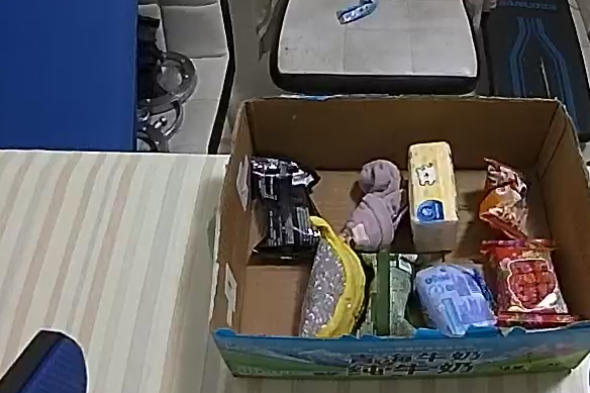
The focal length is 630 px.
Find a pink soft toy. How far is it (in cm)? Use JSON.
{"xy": [377, 202], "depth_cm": 60.8}
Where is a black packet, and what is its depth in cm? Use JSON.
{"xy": [283, 207], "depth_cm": 62.3}
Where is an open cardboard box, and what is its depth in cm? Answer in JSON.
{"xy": [584, 207], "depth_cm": 54.3}
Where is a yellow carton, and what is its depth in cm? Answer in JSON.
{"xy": [432, 197], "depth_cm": 58.5}
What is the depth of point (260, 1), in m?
1.501
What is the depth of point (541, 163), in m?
0.656
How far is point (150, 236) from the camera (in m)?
0.640
